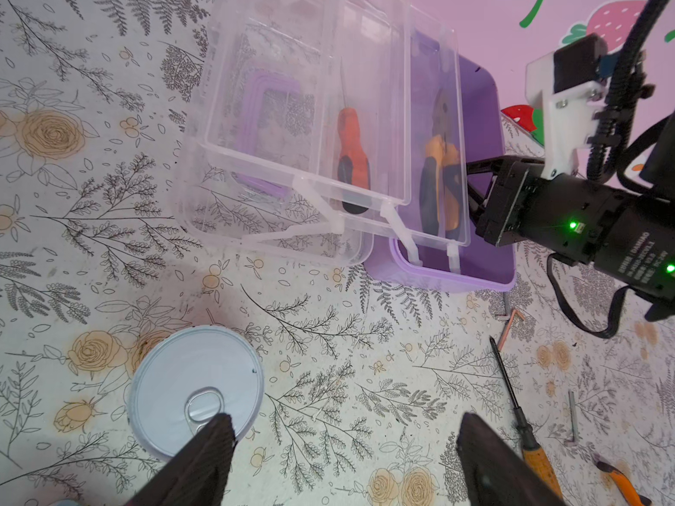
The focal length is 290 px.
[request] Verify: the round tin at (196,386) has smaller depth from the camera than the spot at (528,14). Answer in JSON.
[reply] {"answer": true}
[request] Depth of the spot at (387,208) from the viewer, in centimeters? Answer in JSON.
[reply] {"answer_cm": 19}
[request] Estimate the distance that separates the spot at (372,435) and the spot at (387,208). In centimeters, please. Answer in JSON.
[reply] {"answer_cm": 21}
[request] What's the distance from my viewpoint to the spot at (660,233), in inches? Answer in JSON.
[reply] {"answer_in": 7}
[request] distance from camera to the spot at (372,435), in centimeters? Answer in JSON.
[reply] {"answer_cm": 27}
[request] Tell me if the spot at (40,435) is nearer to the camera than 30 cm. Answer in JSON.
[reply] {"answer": true}
